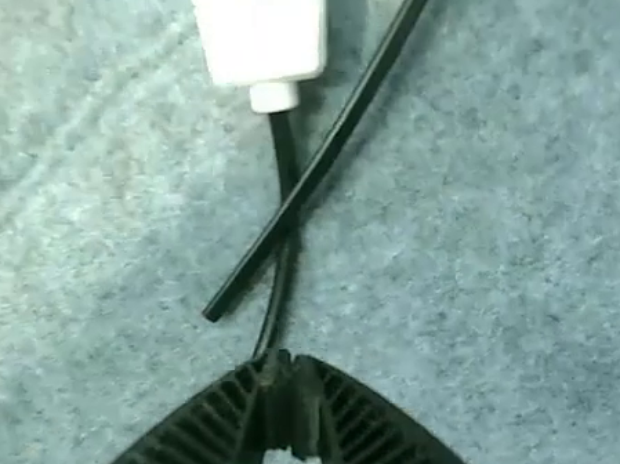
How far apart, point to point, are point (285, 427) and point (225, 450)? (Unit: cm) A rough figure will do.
2 centimeters.
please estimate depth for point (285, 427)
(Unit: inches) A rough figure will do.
4 inches.
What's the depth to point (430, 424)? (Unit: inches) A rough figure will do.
8 inches.
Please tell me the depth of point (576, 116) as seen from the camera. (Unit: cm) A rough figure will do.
17 centimeters.
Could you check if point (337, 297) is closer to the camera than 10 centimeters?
No.
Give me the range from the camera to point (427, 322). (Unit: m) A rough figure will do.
0.19 meters.
